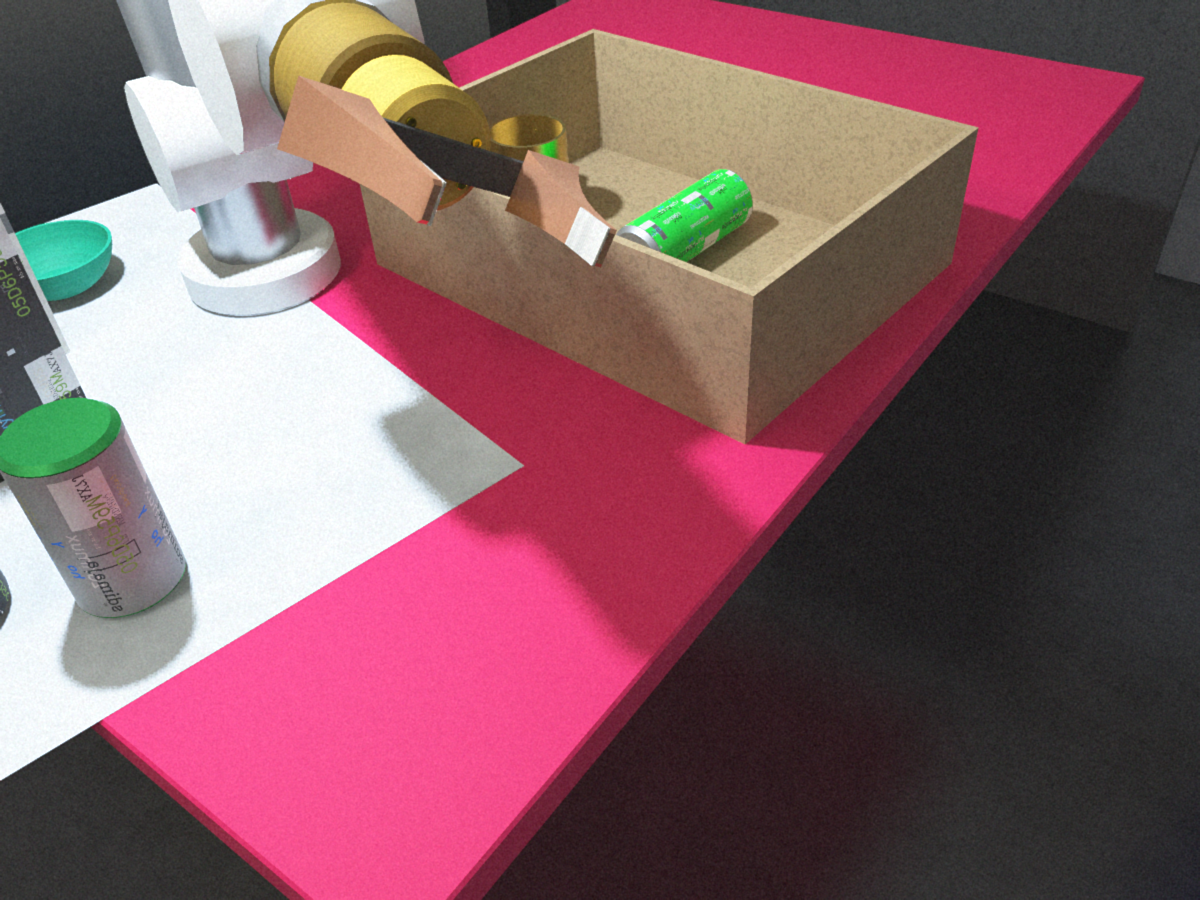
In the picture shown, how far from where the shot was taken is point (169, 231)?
981mm

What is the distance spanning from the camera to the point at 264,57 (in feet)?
1.710

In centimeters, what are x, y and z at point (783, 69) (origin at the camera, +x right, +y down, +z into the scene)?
(21.7, -45.1, 121.1)

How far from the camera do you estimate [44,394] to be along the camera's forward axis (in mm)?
715

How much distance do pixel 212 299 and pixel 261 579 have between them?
321 millimetres

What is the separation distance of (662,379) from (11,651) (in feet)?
1.454

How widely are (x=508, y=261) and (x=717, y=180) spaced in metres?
0.220

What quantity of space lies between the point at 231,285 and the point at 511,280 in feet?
0.782

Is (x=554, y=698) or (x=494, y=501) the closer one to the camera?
(x=554, y=698)

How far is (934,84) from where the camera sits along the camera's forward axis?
3.791 feet

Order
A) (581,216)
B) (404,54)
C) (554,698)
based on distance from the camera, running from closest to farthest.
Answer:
(581,216) < (404,54) < (554,698)

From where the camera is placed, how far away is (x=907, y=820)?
119.0 centimetres

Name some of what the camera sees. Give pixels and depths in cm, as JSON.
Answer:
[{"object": "bowl", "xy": [65, 254], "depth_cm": 93.2}]

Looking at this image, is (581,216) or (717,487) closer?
(581,216)

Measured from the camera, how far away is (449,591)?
61.7cm

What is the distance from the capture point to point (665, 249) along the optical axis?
83.0 centimetres

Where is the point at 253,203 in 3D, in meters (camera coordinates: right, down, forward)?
(-0.280, -0.199, 0.825)

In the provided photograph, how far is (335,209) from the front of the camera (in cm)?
99.9
